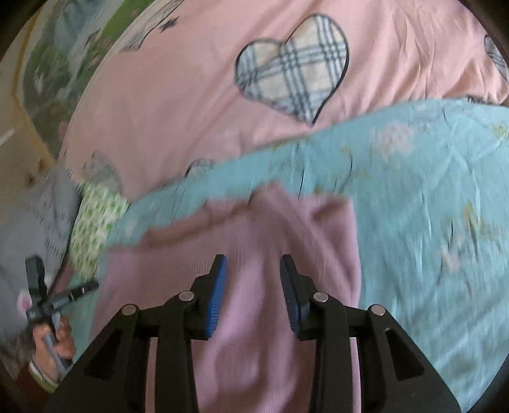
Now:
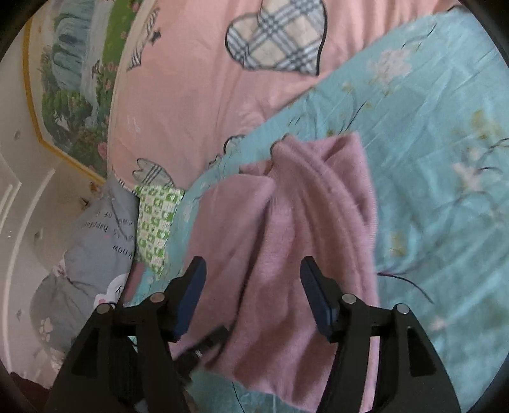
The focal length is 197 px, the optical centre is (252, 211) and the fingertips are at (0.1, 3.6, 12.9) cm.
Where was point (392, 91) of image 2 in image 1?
[393, 167]
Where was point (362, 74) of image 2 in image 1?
[363, 140]
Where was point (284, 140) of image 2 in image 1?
[272, 189]
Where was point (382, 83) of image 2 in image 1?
[383, 155]
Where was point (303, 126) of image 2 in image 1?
[287, 176]
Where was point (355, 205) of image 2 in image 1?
[342, 270]
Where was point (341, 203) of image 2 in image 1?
[327, 265]
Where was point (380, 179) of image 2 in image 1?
[368, 250]
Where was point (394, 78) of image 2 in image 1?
[396, 154]
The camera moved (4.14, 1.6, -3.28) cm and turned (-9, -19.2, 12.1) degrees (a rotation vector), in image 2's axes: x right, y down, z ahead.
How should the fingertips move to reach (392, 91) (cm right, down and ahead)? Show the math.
In image 1: (393, 167)
Lens distortion: significant, but it mostly cancels in the depth
Without the rotation = (393, 167) rotated by (9, 19.2, -12.1) degrees = (525, 53)
Disparity in x = 525 - 392 = 133 px
Pixels from centre = 525 - 252 = 273 px
Depth = (focal length * move right - pixels from centre * move ahead) / disparity = (197 * 4.14 - 273 * (-3.28)) / 133 = (815.58 - (-895.44)) / 133 = 1711.02 / 133 = 12.9 cm
Right of the camera ~ 13.8 cm
Down from the camera ~ -11.8 cm
Offset = (right, down, depth) - fingertips = (13.8, -11.8, 12.9) - (0.1, 3.6, 12.9) = (13.7, -15.4, 0.0) cm
Between the fingers? no
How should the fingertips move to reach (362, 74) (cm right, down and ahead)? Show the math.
In image 1: (363, 140)
Lens distortion: too large to triangulate
Estimated depth ~ 17.7 cm
Right of the camera ~ 14.2 cm
Down from the camera ~ -17.7 cm
Offset = (right, down, depth) - fingertips = (14.2, -17.7, 17.7) - (0.1, 3.6, 12.9) = (14.1, -21.3, 4.8) cm
Between the fingers? no
